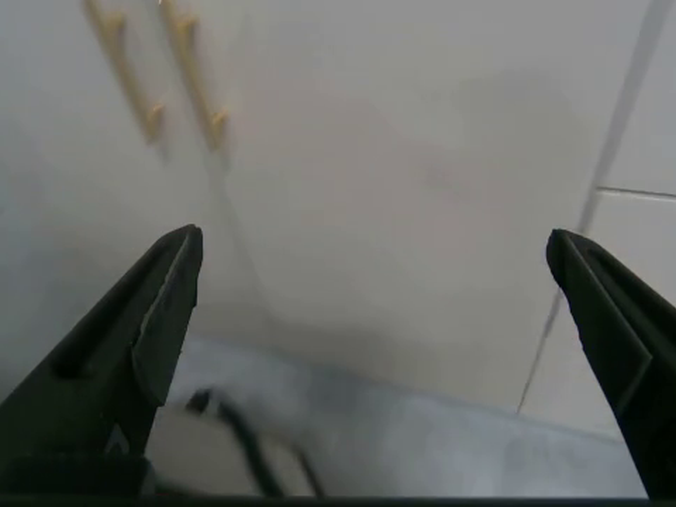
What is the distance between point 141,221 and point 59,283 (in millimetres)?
336

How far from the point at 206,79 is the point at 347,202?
0.177 m

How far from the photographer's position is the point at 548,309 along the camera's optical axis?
0.486 metres

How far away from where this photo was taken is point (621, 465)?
26.76 inches

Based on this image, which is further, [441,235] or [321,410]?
[321,410]

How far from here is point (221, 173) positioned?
1.708 feet

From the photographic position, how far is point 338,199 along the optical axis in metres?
0.481

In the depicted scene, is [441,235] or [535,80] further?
[441,235]

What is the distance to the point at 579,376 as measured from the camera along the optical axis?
0.552 metres

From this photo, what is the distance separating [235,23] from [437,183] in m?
0.218

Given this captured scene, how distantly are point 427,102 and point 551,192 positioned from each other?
13.0cm

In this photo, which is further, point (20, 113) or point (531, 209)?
point (20, 113)

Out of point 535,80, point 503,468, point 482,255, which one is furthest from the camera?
point 503,468

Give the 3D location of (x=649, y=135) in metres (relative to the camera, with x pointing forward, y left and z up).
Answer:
(0.327, -0.225, 0.085)

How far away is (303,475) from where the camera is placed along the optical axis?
752 millimetres

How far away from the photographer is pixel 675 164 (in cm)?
33.6

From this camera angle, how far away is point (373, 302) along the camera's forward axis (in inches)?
23.06

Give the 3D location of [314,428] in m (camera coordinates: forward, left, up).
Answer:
(0.804, 0.040, -0.305)

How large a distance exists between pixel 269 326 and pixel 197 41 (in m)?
0.451

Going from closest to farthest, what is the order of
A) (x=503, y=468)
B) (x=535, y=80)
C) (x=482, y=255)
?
1. (x=535, y=80)
2. (x=482, y=255)
3. (x=503, y=468)

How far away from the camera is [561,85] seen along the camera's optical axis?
0.323 meters

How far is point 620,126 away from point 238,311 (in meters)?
0.582

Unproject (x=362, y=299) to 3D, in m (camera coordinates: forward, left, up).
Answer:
(0.592, -0.032, -0.059)
